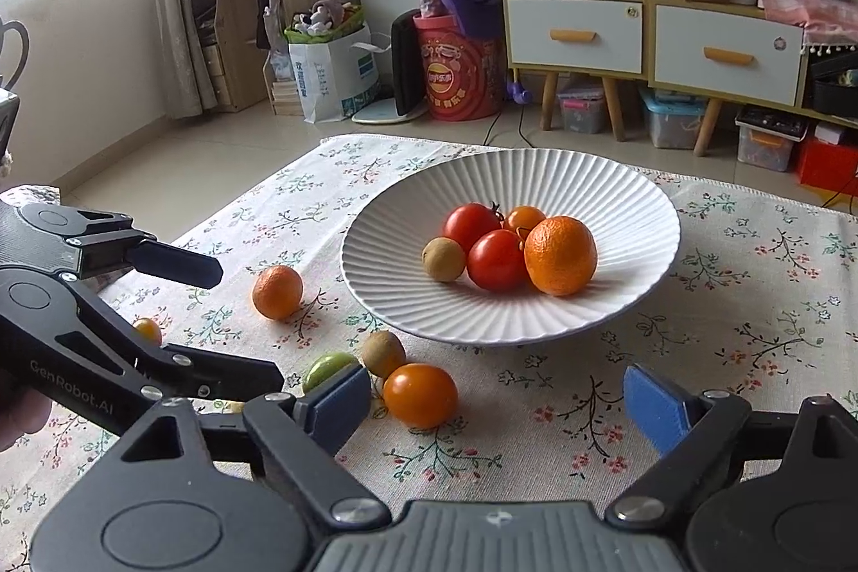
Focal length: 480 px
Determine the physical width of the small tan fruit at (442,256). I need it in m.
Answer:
Around 0.026 meters across.
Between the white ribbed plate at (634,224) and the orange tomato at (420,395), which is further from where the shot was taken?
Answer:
Probably the white ribbed plate.
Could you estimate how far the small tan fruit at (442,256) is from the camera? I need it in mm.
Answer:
Somewhere near 280 millimeters.
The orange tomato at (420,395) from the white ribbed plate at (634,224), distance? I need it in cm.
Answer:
The distance is about 17.0 centimeters.
